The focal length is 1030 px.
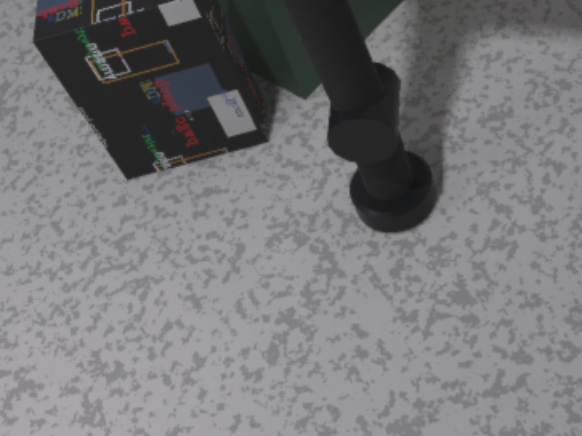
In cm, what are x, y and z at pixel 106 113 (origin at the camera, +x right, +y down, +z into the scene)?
(-19.6, -11.3, 111.3)

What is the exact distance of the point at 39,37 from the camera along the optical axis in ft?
3.37

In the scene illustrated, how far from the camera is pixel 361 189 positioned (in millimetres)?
1048

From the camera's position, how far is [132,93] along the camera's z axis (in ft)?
3.59

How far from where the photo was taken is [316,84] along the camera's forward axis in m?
1.20

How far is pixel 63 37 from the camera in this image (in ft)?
3.36

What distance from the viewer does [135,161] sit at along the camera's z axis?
117.7 centimetres

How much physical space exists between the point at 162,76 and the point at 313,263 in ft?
0.82

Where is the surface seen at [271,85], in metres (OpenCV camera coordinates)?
(-0.023, -0.158, 1.225)

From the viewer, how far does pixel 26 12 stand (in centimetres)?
144.9

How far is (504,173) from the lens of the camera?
105.0 cm

